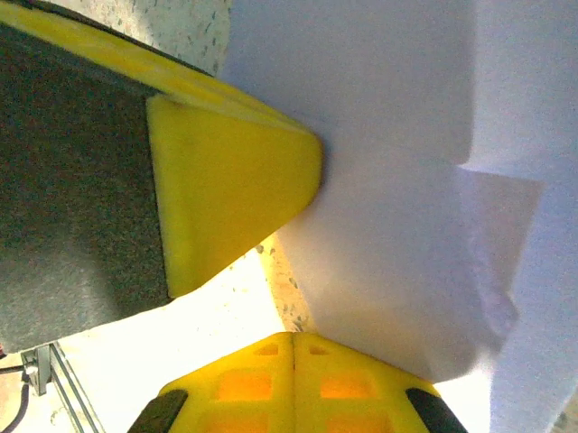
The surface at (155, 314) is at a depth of 15.5 centimeters.
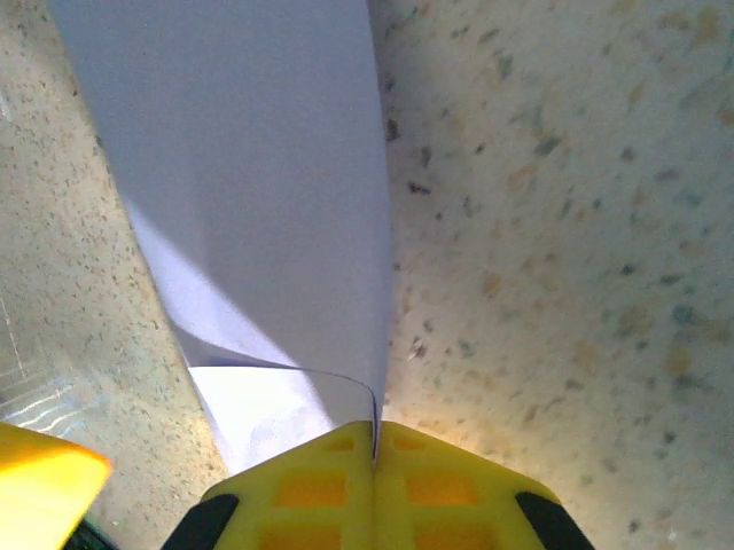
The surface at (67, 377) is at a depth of 25.6 centimeters.
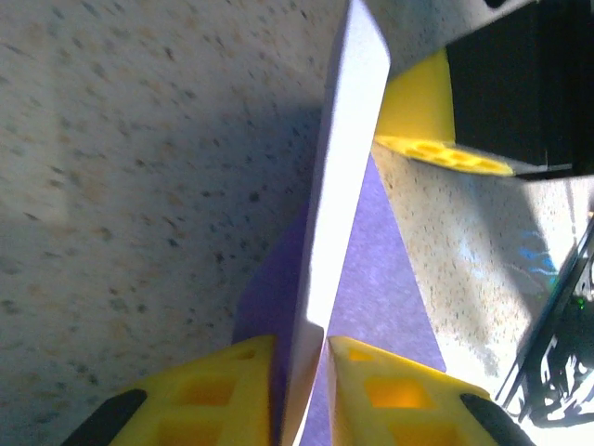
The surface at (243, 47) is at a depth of 11.7 centimeters.
